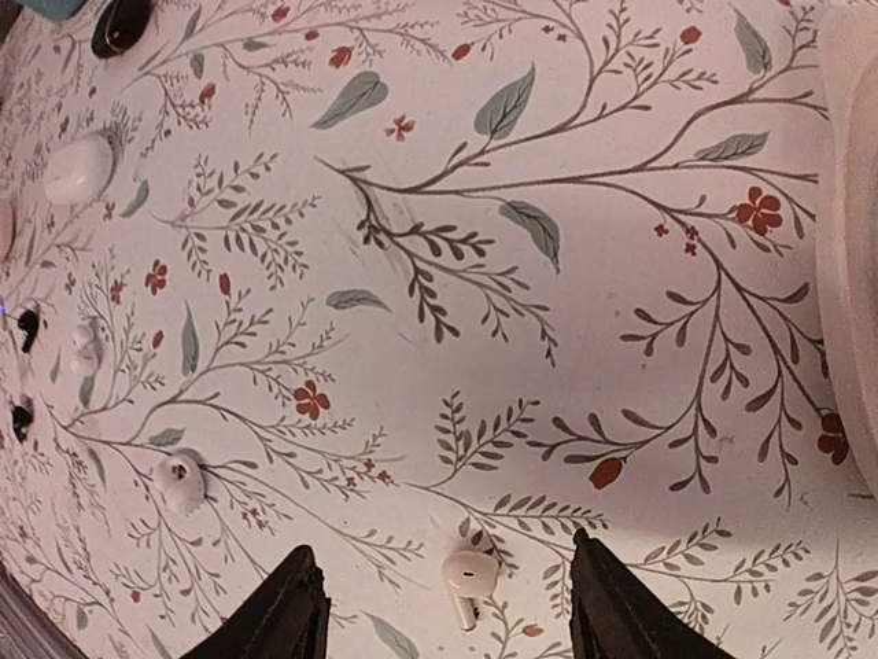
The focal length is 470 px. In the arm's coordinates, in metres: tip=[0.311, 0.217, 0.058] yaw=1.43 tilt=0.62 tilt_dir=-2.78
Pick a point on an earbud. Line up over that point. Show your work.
Earbud: at (468, 570)
Where the gripper would land: (496, 507)
Gap right in the image ≈ -0.006 m
Gap up in the image ≈ -0.019 m
Image right, in the arm's axes = (cos(yaw), sin(yaw)) = (cos(1.43), sin(1.43)) = (0.140, 0.990)
Image up, in the arm's axes = (-sin(yaw), cos(yaw)) = (-0.990, 0.140)
Move = gap right · image right + gap up · image up = -0.006 · (0.140, 0.990) + (-0.019) · (-0.990, 0.140) = (0.018, -0.009) m
Target = tip + move = (0.311, 0.217) + (0.018, -0.009) = (0.329, 0.208) m
Length of the move = √(0.018² + (-0.009)²) = 0.02012 m
Lined up before the move (within 0.02 m)? 0.02012 ≥ 0.02, so no
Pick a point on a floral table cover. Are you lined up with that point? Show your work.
Floral table cover: at (453, 271)
Where the gripper would land: (496, 507)
Gap right in the image ≈ -0.011 m
Gap up in the image ≈ 0.075 m
Image right, in the arm's axes = (cos(yaw), sin(yaw)) = (cos(1.43), sin(1.43)) = (0.140, 0.990)
Image up, in the arm's axes = (-sin(yaw), cos(yaw)) = (-0.990, 0.140)
Move = gap right · image right + gap up · image up = -0.011 · (0.140, 0.990) + 0.075 · (-0.990, 0.140) = (-0.076, 0.000) m
Target = tip + move = (0.311, 0.217) + (-0.076, 0.000) = (0.235, 0.217) m
Length of the move = √((-0.076)² + 0.000²) = 0.076 m
Lined up (within 0.02 m)? 0.076 ≥ 0.02, so no
